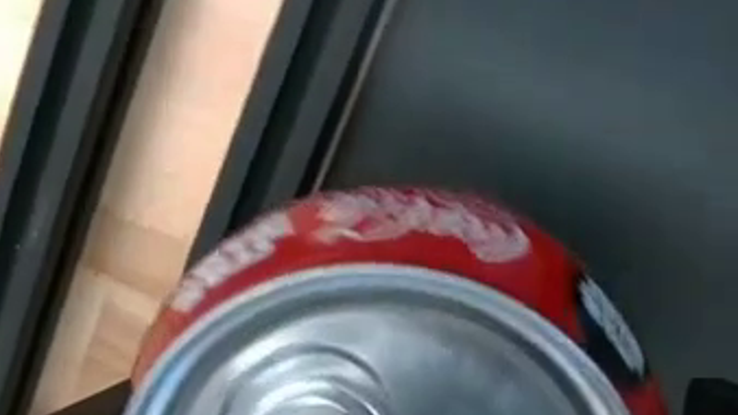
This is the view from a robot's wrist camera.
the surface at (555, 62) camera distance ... 184 millimeters.
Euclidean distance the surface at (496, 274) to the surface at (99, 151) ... 150 millimeters.
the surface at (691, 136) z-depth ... 182 millimeters.
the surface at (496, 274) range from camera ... 71 millimeters.
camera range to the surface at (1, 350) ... 192 millimeters.
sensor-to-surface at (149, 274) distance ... 199 millimeters.
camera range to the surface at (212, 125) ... 194 millimeters.
